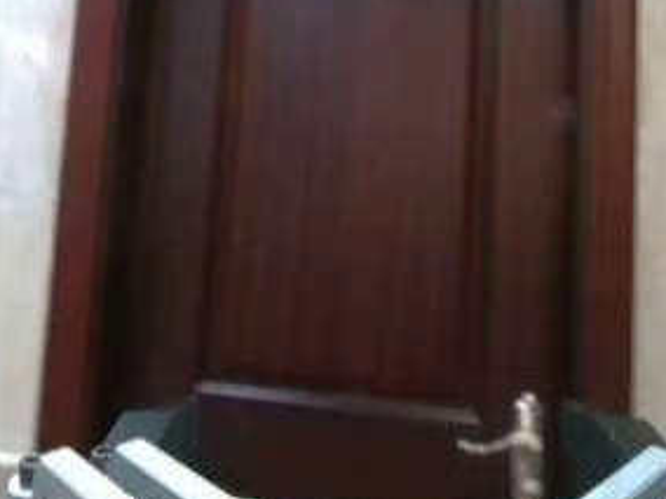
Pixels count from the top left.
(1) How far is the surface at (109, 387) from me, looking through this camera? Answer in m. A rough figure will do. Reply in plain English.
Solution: From where the picture was taken, the surface at (109, 387) is about 1.08 m away.
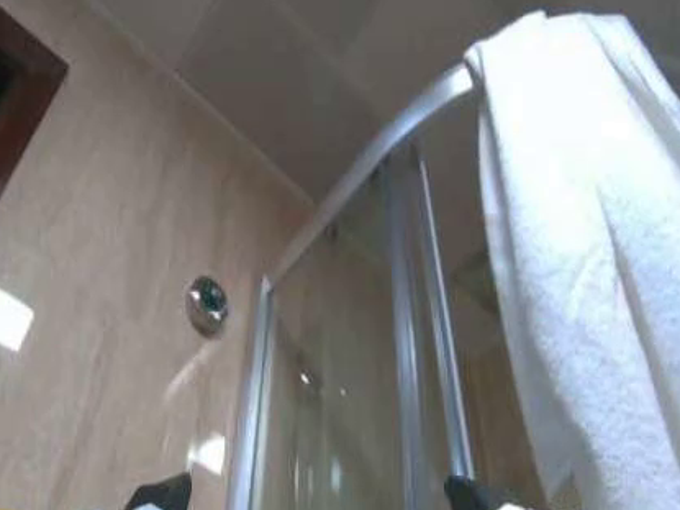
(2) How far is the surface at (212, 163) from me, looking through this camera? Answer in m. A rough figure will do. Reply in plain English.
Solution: From where the picture was taken, the surface at (212, 163) is about 1.30 m away.
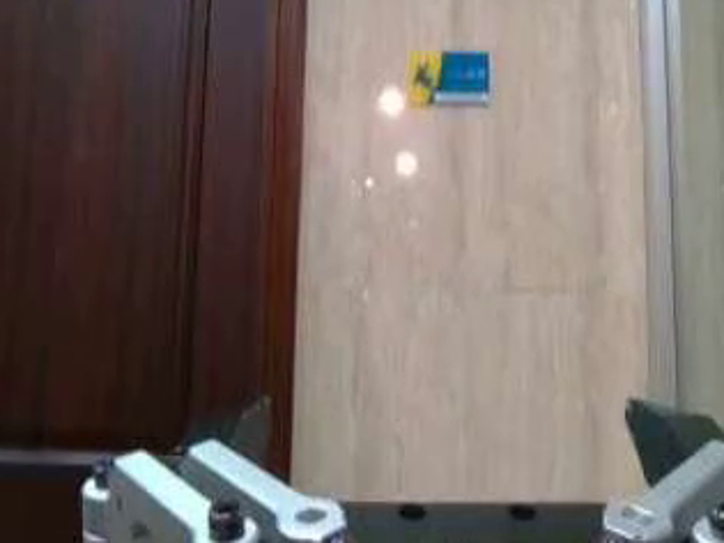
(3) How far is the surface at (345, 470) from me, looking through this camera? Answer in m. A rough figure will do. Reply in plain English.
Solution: From where the picture was taken, the surface at (345, 470) is about 1.03 m away.
